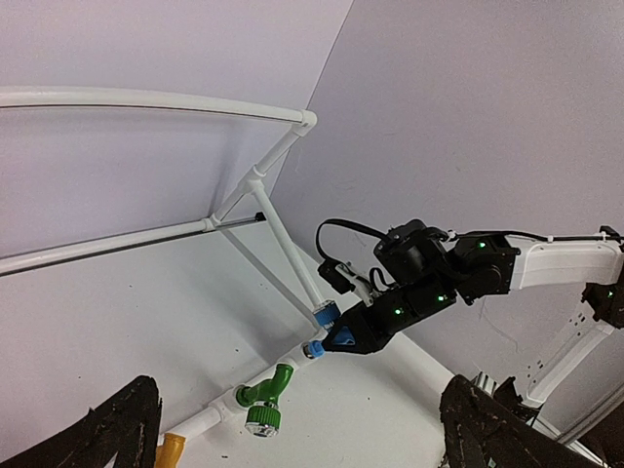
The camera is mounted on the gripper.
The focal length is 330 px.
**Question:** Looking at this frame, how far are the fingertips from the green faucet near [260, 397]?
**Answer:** 294 millimetres

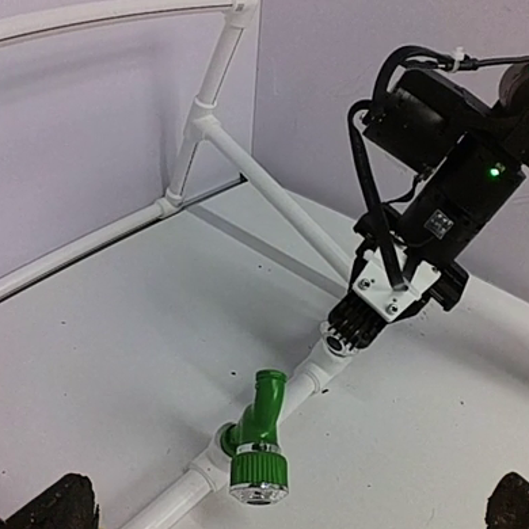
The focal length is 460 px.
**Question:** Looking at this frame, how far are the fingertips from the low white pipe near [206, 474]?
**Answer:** 291 millimetres

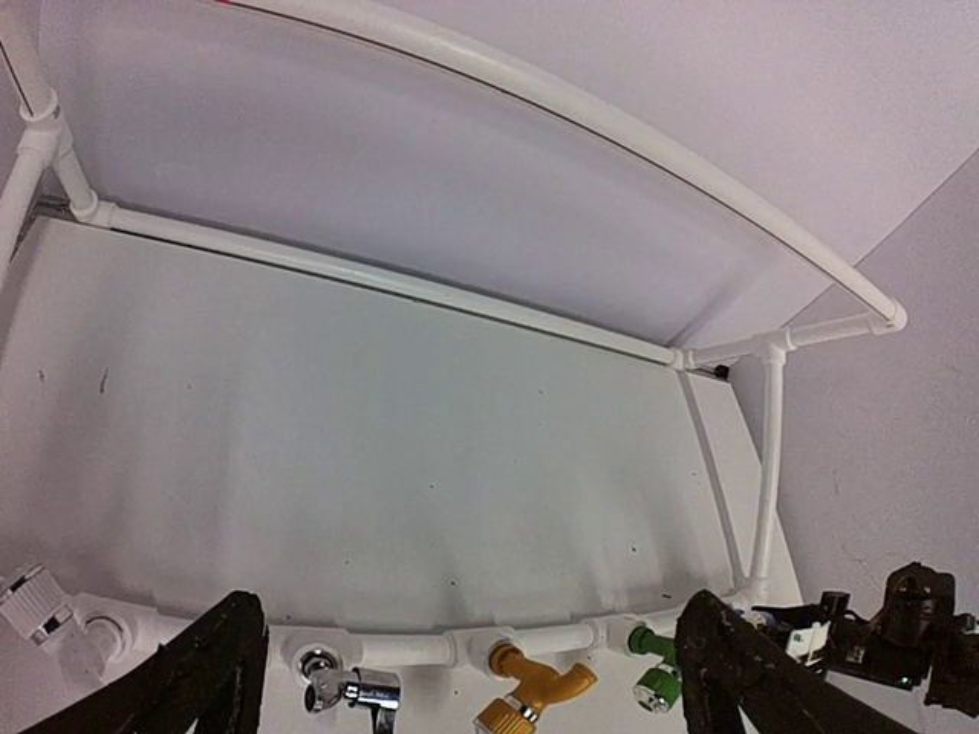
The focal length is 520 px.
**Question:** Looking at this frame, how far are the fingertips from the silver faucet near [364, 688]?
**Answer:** 257 millimetres

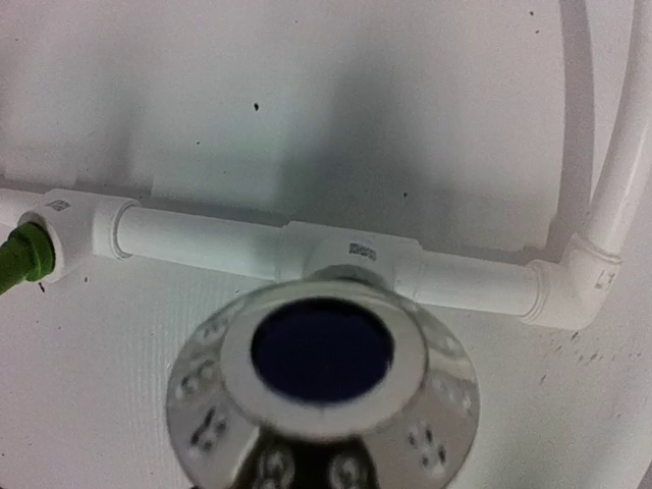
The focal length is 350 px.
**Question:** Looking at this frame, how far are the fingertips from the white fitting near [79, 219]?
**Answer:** 146 millimetres

